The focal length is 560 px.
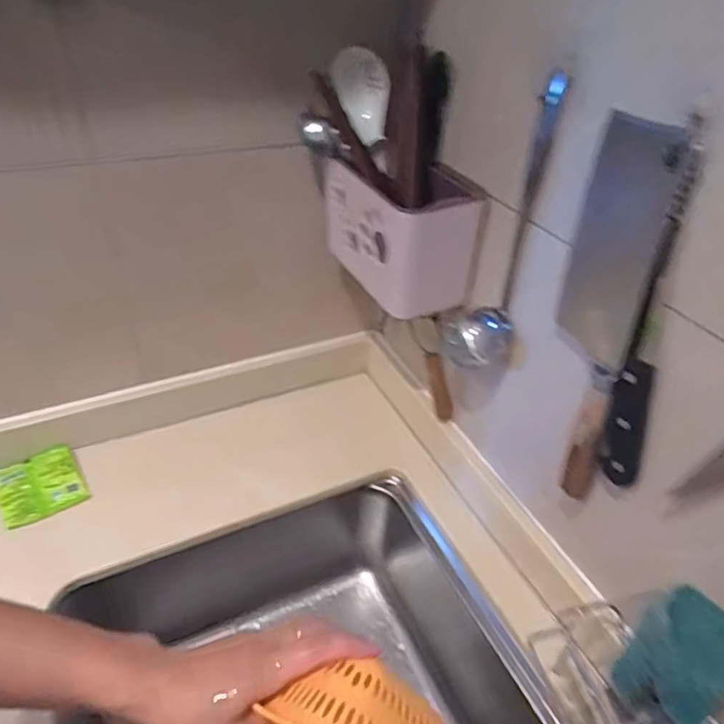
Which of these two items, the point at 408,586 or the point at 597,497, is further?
the point at 408,586

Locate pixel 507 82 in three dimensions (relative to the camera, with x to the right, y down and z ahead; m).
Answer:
(0.146, -0.281, 0.566)

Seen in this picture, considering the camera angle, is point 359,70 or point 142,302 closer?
point 359,70

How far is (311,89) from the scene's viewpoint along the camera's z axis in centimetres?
61.5

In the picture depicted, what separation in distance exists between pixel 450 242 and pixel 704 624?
1.225 ft

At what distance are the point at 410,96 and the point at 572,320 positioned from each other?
0.298 meters

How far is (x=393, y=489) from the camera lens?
0.741 meters

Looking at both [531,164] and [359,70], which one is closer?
[531,164]

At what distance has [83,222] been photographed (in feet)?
2.087

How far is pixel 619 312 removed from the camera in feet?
1.408

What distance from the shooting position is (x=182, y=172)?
2.050ft

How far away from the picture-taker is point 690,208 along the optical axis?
0.368 metres

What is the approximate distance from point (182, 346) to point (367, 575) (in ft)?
1.429

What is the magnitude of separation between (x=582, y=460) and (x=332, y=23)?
774 mm

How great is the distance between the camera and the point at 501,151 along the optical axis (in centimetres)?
64.5

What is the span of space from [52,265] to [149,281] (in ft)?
0.401

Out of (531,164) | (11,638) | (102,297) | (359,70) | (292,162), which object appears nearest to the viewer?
(11,638)

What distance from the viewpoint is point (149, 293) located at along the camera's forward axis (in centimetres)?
77.3

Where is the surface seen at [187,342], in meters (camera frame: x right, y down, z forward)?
(-0.264, -0.029, 0.851)

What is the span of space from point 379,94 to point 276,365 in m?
0.375

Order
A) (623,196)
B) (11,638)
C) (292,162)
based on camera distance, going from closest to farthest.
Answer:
(11,638)
(623,196)
(292,162)

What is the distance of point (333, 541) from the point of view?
2.729ft

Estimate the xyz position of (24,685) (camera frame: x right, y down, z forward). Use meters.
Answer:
(-0.197, 0.189, 0.329)
